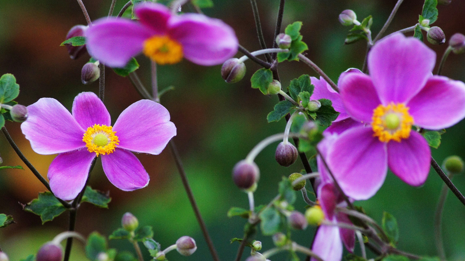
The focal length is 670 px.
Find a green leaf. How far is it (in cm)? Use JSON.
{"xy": [45, 206], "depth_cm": 30.0}
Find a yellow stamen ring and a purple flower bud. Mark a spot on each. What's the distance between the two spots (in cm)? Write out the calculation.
Yellow stamen ring: pixel (392, 122), depth ≈ 25.2 cm
Purple flower bud: pixel (73, 34), depth ≈ 29.6 cm
Difference in the image plane ≈ 13.6 cm
Depth difference = 29.6 - 25.2 = 4.4 cm
Distance = √(difference in the image plane² + depth difference²) = √(13.6² + 4.4²) = 14.3 cm
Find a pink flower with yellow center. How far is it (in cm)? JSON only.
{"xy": [96, 141], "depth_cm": 30.2}
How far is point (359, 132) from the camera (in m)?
0.256
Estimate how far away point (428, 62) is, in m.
0.246
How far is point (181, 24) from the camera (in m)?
0.228
